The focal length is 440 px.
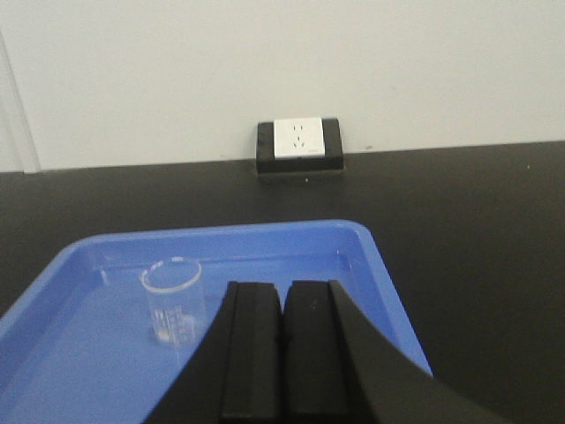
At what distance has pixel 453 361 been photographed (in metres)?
0.34

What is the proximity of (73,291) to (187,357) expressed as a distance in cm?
16.5

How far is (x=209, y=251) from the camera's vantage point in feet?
1.58

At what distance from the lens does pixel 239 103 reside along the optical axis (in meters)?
0.78

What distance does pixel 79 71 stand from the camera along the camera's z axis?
76.0 cm

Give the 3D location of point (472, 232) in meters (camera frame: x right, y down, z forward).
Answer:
(0.223, 0.039, 0.514)

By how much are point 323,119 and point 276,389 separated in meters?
0.72

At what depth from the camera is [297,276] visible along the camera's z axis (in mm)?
452

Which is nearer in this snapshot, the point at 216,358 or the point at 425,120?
the point at 216,358

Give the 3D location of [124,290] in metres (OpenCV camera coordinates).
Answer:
(-0.162, 0.093, 0.450)

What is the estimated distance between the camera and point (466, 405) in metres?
0.07

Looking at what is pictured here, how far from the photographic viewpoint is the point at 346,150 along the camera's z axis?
806 millimetres

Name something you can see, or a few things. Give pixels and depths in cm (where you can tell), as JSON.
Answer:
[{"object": "small clear glass beaker", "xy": [174, 302]}, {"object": "bright blue plastic tray", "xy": [372, 266], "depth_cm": 41.2}]

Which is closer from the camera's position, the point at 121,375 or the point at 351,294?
the point at 121,375

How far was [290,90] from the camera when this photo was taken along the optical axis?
765mm

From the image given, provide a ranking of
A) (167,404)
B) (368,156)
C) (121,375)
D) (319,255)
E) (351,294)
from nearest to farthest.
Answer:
1. (167,404)
2. (121,375)
3. (351,294)
4. (319,255)
5. (368,156)

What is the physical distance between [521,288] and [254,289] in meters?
0.39

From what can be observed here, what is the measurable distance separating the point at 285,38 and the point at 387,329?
541mm
